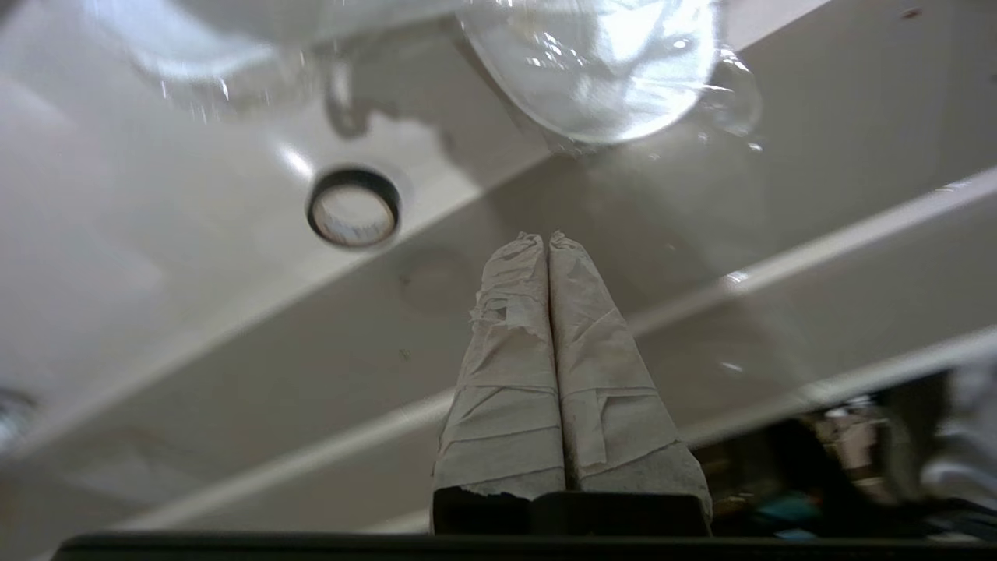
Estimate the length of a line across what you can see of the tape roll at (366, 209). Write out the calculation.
True span ~ 6.0 cm
Edge pixels: (307, 209), (399, 209)
Apparent span = 399 - 307 = 92 px
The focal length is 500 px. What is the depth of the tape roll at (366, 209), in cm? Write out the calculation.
Distance = focal length * true span / apparent span = 500 * 6.0 / 92 = 32.6 cm
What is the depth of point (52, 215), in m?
0.31
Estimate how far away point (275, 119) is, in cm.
27.8
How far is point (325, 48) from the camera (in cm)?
25.2
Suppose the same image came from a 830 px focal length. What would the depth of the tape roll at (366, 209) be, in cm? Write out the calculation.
Distance = focal length * true span / apparent span = 830 * 6.0 / 92 = 54.1 cm
